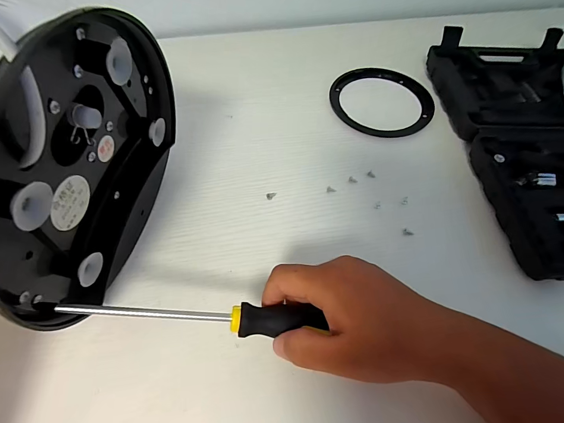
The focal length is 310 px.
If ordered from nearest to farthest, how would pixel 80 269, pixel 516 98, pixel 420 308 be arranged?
pixel 420 308
pixel 80 269
pixel 516 98

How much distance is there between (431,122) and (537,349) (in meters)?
0.28

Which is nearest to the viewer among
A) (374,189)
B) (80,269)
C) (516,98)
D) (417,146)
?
(80,269)

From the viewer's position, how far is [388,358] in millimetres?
171

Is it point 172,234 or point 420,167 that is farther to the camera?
point 420,167

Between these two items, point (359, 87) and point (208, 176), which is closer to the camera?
point (208, 176)

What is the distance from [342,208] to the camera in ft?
1.07

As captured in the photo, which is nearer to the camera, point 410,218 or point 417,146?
point 410,218

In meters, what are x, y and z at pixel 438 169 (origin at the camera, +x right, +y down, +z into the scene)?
(0.174, -0.046, 0.349)

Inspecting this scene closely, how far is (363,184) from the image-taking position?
341 millimetres

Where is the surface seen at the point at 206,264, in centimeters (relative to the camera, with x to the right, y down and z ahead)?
(-6.9, 4.8, 28.9)

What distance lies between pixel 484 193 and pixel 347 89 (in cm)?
21.6

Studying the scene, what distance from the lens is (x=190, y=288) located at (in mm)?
275

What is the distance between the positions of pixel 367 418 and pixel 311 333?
0.09 m

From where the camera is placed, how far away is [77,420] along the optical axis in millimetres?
224

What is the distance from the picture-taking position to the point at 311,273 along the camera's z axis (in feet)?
0.64

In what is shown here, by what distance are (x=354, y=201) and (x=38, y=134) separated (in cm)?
26.3

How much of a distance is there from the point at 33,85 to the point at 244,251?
0.19 m

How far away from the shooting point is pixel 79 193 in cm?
21.7

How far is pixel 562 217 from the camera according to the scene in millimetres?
321

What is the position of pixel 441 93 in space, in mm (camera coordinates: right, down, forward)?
(210, -156, 414)

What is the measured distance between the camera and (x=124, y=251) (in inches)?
10.87

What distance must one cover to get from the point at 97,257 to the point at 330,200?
0.22m
